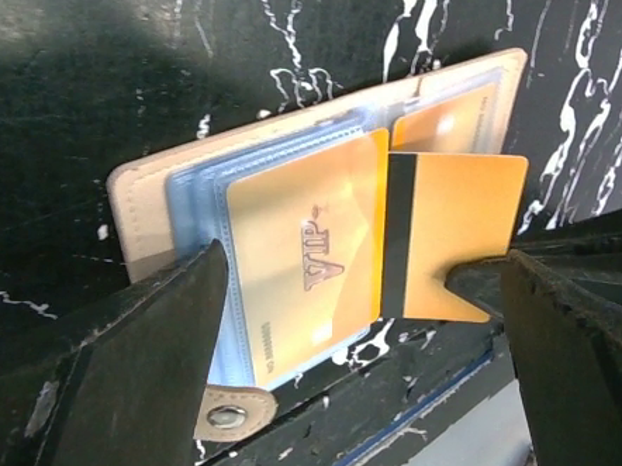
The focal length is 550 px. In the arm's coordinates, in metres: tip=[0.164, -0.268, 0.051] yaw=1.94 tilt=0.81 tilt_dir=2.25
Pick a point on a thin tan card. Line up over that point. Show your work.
Thin tan card: pixel (307, 217)
Where the gripper would land: (301, 214)
Offset right in the image ≈ 0.002 m
Offset up in the image ≈ -0.003 m
Image right, in the arm's axes = (cos(yaw), sin(yaw)) = (cos(1.94), sin(1.94)) = (-0.361, 0.933)
Image up, in the arm's axes = (-sin(yaw), cos(yaw)) = (-0.933, -0.361)
Move = offset right · image right + offset up · image up = 0.002 · (-0.361, 0.933) + (-0.003) · (-0.933, -0.361) = (0.002, 0.003) m
New position = tip + move = (0.164, -0.268) + (0.002, 0.003) = (0.166, -0.265) m
Distance to move = √(0.002² + 0.003²) = 0.004 m
Lined up before moving (within 0.02 m)? 0.004 < 0.02, so yes
